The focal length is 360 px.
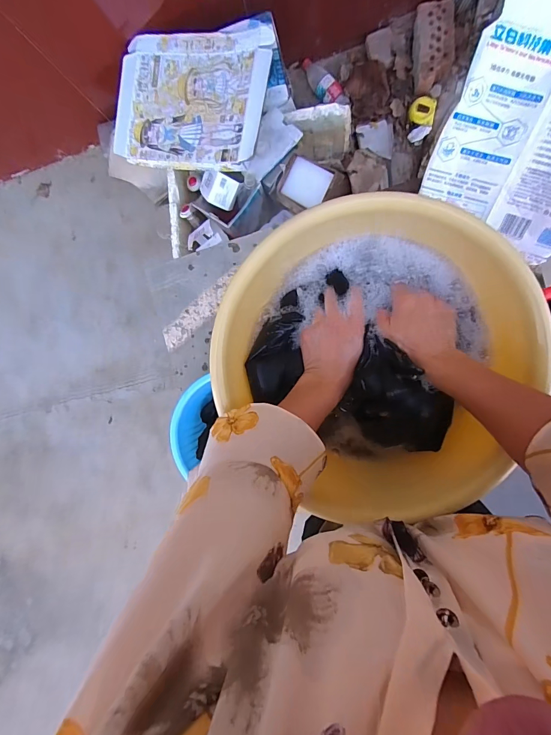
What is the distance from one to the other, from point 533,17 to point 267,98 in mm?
651

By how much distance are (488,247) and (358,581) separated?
0.36 metres

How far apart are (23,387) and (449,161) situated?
1.71 metres

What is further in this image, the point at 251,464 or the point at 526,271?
the point at 526,271

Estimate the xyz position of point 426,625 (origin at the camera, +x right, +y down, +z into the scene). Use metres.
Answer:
(0.081, 0.138, 0.191)

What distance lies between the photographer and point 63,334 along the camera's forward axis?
4.995 feet

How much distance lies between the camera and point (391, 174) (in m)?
1.28

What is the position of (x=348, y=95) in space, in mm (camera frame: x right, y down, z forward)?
(254, -944, 1241)

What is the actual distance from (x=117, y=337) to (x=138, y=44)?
955 millimetres

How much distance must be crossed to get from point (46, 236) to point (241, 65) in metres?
1.07

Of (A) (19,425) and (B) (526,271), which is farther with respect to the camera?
(A) (19,425)

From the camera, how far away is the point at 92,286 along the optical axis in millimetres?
1495

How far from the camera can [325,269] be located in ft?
1.55

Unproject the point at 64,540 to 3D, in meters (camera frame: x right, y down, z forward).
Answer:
(-0.918, 0.754, 1.553)

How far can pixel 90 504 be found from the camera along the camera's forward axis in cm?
151.8

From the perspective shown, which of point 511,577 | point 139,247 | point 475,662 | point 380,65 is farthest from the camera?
point 139,247

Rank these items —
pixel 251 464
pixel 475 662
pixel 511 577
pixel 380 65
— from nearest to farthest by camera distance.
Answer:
pixel 475 662, pixel 511 577, pixel 251 464, pixel 380 65

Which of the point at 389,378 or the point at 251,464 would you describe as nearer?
the point at 251,464

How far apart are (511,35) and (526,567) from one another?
2.872ft

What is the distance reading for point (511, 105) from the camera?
702 millimetres

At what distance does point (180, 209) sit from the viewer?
1.14 m

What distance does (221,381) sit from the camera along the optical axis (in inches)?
17.15

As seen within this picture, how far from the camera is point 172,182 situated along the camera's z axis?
1132 millimetres
